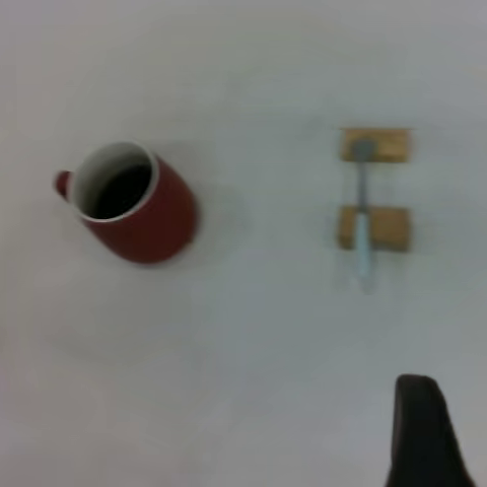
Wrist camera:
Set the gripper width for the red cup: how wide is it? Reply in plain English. The physical width of the red cup comes out to 11 centimetres.
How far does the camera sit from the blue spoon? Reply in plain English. The blue spoon appears at a camera distance of 52 centimetres.
